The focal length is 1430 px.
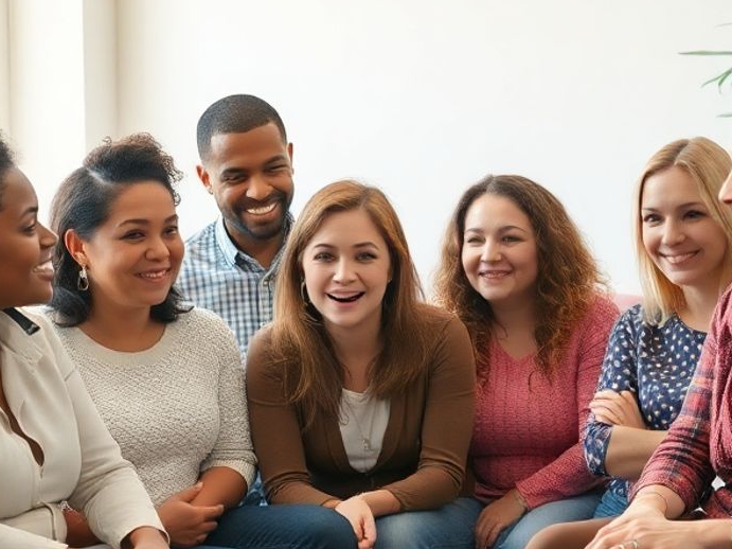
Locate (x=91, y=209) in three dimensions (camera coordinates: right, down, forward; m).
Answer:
(-0.51, -0.12, 2.66)

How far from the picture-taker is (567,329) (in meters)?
2.98

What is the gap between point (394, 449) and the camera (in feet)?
9.30

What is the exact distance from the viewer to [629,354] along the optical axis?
9.20ft

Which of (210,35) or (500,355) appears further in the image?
(210,35)

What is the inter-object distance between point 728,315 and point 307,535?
0.83 meters

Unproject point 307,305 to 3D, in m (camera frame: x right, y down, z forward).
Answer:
(-0.12, 0.06, 2.89)

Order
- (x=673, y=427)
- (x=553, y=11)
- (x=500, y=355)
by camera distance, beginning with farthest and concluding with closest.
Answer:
(x=553, y=11) > (x=500, y=355) > (x=673, y=427)

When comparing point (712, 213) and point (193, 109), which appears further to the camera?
point (193, 109)

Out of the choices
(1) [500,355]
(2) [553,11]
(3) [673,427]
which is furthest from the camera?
(2) [553,11]

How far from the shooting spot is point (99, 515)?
2.37m

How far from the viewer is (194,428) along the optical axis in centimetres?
266

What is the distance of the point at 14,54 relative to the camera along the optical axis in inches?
211

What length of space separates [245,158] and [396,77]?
6.02 feet

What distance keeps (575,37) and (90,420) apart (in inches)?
108

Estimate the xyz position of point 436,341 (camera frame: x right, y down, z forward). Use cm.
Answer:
(14, 14, 286)

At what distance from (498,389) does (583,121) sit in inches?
76.0

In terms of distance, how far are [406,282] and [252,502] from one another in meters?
0.56

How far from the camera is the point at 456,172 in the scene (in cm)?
495

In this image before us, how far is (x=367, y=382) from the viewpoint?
286 cm

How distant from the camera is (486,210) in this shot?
3.04 metres

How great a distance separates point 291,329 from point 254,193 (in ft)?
1.65

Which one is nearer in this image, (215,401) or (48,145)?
(215,401)
